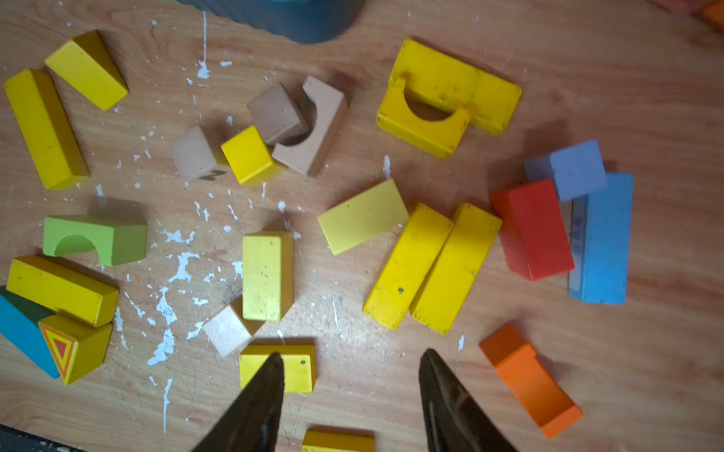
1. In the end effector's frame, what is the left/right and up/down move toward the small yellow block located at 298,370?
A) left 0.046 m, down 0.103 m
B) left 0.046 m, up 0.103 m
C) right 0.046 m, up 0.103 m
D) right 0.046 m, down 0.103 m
A
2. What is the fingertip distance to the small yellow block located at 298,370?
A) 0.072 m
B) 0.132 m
B
